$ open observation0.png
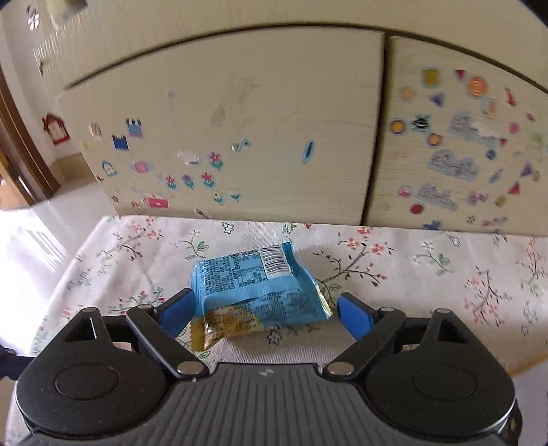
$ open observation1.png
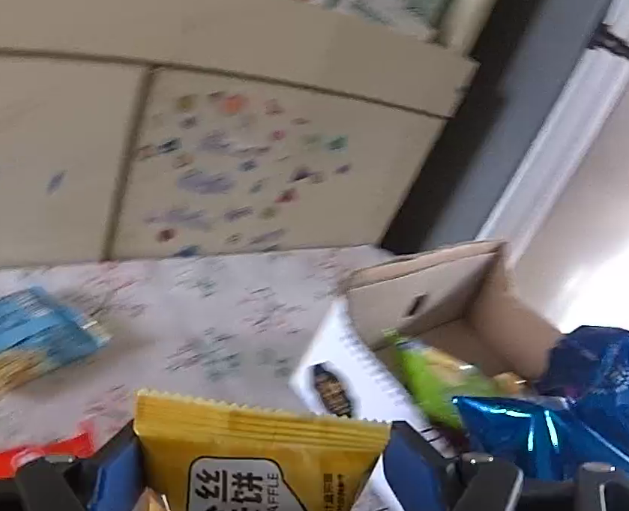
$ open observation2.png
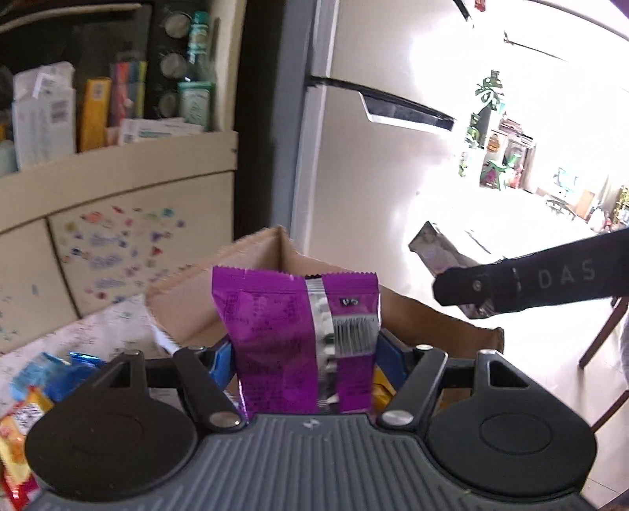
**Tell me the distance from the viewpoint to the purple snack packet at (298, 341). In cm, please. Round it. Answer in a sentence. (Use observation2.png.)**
Measured from the camera, the purple snack packet at (298, 341) is 12 cm away.

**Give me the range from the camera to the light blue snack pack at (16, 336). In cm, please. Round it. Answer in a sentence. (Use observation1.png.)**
Along the camera's viewing axis, the light blue snack pack at (16, 336) is 27 cm out.

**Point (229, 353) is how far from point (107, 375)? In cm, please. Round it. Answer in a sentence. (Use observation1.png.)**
The segment joining point (107, 375) and point (229, 353) has a length of 8 cm.

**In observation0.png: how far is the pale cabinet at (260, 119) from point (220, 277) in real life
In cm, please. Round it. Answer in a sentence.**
Point (220, 277) and the pale cabinet at (260, 119) are 10 cm apart.

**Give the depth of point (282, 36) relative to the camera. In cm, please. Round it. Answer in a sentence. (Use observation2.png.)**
Along the camera's viewing axis, point (282, 36) is 35 cm out.

